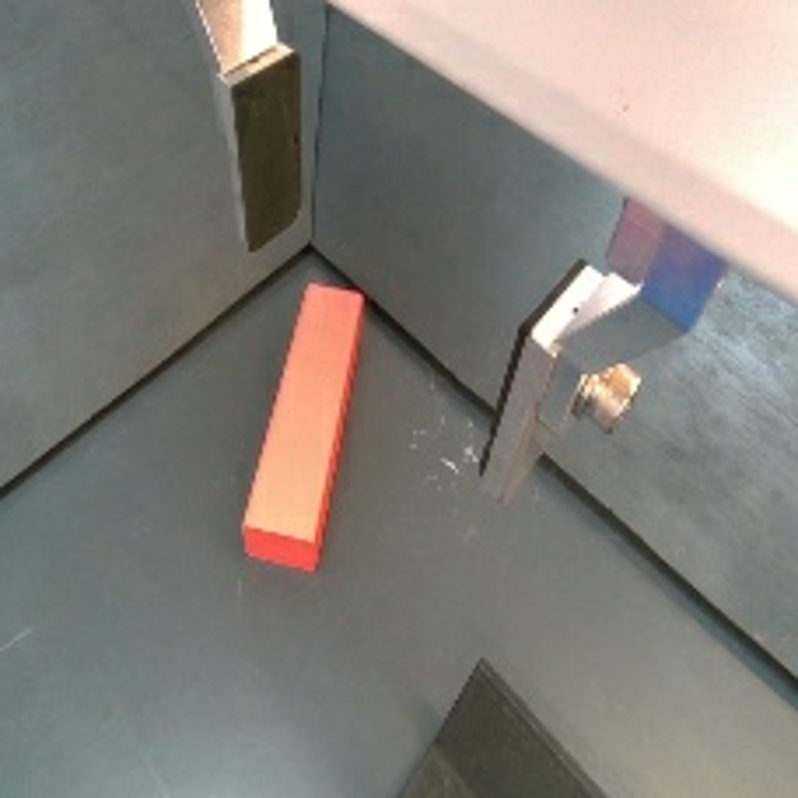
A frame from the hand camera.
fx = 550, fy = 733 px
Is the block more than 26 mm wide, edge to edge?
yes
